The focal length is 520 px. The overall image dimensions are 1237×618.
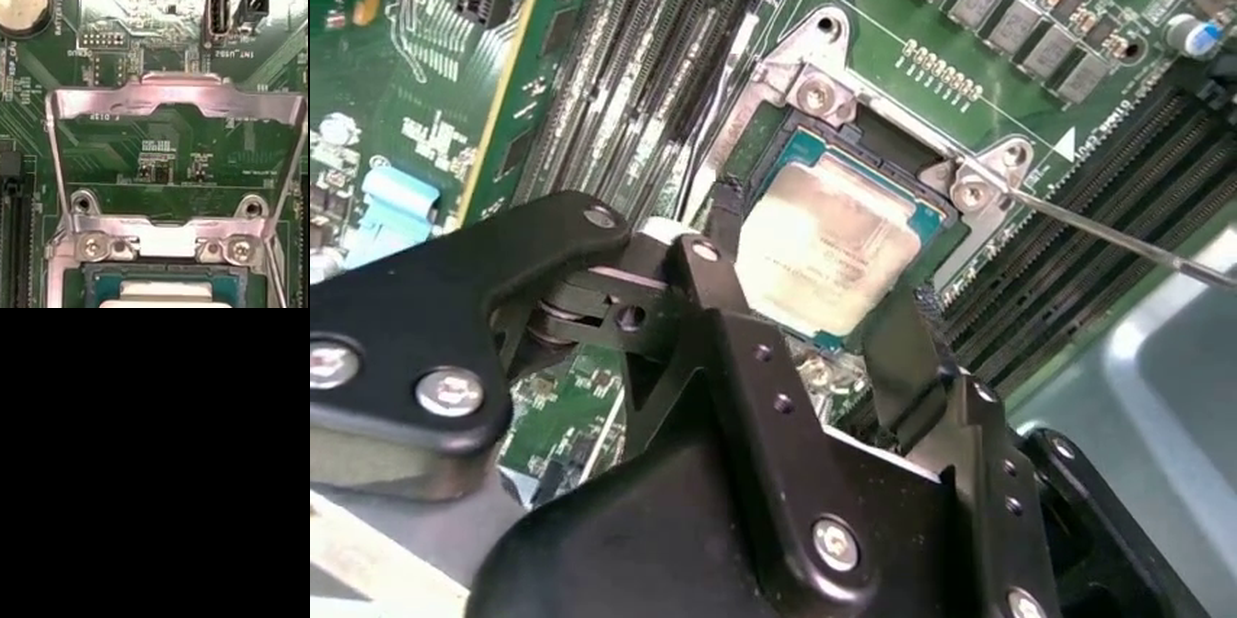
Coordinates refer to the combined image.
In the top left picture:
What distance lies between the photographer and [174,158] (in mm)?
169

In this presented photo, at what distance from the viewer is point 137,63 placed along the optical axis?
6.69 inches

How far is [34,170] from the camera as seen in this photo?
0.168 m

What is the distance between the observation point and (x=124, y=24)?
17.0 cm

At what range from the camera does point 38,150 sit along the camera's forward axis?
0.552 ft

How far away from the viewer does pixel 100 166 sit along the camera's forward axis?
16.9cm

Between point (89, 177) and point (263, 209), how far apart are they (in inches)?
2.25

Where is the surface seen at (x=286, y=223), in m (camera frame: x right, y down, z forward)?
(0.043, 0.022, 0.168)

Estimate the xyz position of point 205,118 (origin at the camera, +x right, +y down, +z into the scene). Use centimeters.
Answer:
(1.7, -1.2, 17.0)

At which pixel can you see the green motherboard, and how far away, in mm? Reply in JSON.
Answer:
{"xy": [154, 5], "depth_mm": 170}

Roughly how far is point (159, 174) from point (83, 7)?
0.201 ft

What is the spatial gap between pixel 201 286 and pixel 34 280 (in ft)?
0.174

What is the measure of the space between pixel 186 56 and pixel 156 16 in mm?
17

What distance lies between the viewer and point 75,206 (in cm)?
16.7

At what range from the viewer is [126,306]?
15.7 cm
